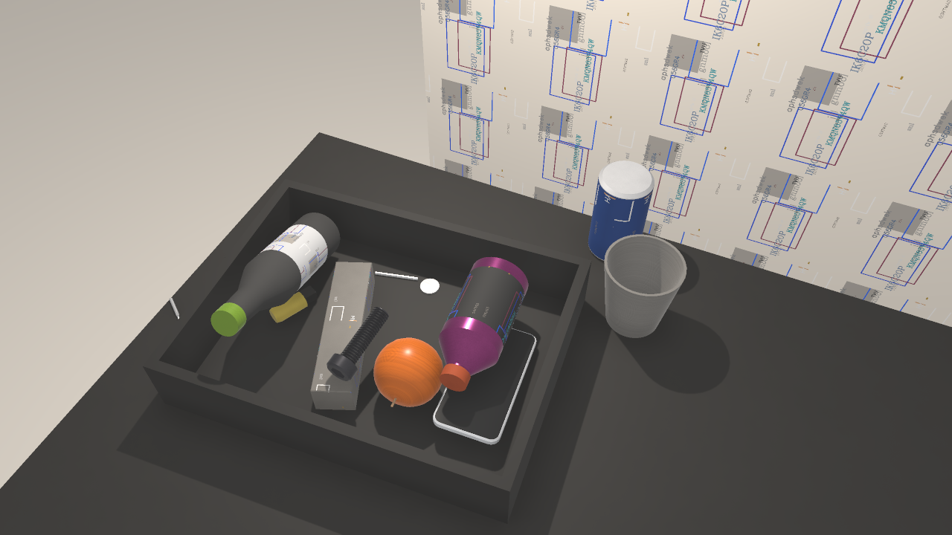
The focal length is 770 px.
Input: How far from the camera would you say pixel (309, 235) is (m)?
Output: Depth: 0.916 meters.
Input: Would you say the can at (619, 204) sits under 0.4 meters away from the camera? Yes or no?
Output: no
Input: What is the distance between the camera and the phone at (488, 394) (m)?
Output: Depth: 0.835 meters.
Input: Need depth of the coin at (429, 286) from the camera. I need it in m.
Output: Somewhere near 0.959 meters.
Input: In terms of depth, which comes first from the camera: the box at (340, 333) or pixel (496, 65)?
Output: The box at (340, 333) is nearer.
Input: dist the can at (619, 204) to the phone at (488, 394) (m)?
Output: Just about 0.272 meters.
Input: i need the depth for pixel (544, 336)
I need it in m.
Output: 0.912 meters.
